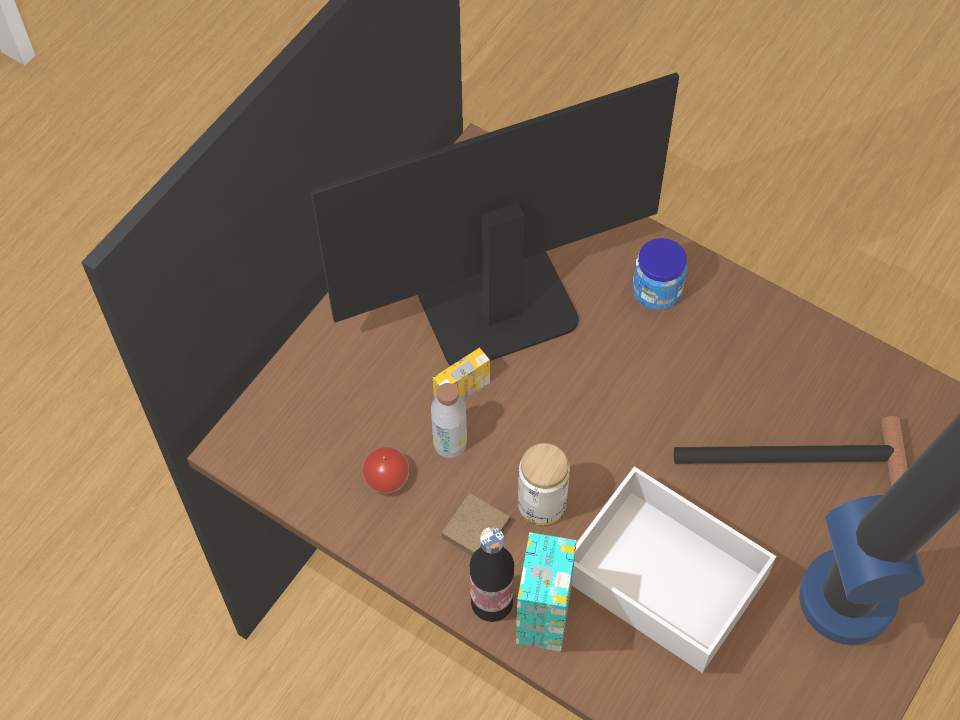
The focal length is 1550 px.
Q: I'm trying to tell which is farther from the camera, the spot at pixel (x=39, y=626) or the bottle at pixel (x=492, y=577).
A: spot at pixel (x=39, y=626)
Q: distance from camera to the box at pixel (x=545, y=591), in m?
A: 2.02
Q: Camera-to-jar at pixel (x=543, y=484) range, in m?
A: 2.14
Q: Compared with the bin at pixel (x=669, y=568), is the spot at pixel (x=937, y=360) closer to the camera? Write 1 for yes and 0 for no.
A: 0
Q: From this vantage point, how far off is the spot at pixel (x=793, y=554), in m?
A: 2.23
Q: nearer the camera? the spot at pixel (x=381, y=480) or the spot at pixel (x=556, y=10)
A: spot at pixel (x=381, y=480)
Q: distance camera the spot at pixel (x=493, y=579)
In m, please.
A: 2.06
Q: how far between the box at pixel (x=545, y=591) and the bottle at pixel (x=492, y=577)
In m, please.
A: 0.08
